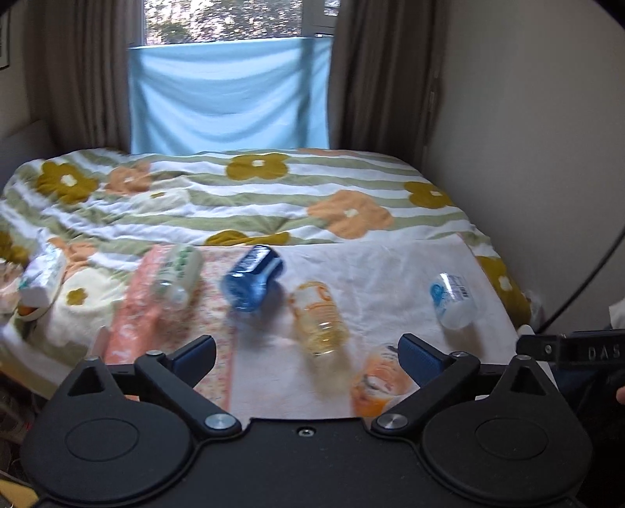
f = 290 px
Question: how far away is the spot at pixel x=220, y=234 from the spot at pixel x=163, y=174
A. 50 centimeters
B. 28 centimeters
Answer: A. 50 centimeters

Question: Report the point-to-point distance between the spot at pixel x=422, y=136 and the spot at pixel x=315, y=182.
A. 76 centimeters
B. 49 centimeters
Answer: A. 76 centimeters

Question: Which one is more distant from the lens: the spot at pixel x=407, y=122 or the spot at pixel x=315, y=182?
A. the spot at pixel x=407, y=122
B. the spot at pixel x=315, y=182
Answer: A. the spot at pixel x=407, y=122

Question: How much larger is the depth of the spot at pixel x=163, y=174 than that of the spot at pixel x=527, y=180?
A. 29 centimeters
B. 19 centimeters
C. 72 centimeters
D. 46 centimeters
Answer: A. 29 centimeters

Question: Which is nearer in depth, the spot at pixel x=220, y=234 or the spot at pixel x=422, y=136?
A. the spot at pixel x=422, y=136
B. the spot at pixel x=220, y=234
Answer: B. the spot at pixel x=220, y=234

